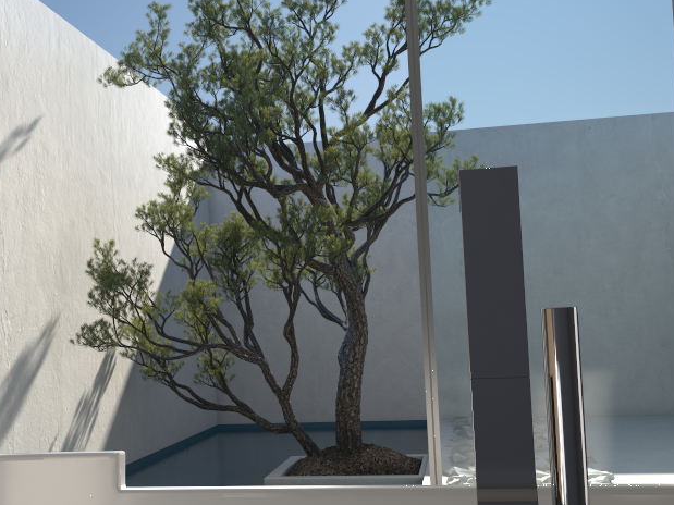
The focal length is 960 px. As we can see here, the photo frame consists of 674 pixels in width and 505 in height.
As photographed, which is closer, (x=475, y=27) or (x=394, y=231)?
(x=475, y=27)

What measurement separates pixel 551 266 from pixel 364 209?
3343 millimetres

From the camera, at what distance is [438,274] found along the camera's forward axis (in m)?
3.48

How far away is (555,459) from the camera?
88 cm

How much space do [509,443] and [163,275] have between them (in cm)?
727

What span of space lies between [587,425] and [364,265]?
3.45 metres

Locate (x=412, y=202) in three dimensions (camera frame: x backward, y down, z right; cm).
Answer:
(-939, -48, 72)

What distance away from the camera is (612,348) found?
339 cm

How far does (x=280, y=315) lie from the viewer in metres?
9.48

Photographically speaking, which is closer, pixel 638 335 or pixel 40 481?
pixel 40 481

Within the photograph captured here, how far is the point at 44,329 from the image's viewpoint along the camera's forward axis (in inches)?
219

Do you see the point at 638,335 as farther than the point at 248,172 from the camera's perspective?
No

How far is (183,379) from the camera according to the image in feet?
27.5

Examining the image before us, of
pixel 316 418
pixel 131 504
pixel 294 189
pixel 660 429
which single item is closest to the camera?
pixel 131 504

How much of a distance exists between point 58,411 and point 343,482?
181 cm

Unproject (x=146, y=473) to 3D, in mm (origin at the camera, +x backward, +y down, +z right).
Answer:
(-6663, 1561, -1340)

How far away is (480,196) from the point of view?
2.99 ft

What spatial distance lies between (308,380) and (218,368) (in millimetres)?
2832

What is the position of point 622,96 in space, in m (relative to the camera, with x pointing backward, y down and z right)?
(-3.44, -0.54, 0.98)

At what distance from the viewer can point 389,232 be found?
940 cm

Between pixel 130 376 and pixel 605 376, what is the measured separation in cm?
439

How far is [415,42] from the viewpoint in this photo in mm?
3532

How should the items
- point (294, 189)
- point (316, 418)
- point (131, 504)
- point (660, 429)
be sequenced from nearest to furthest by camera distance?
point (131, 504) < point (660, 429) < point (294, 189) < point (316, 418)
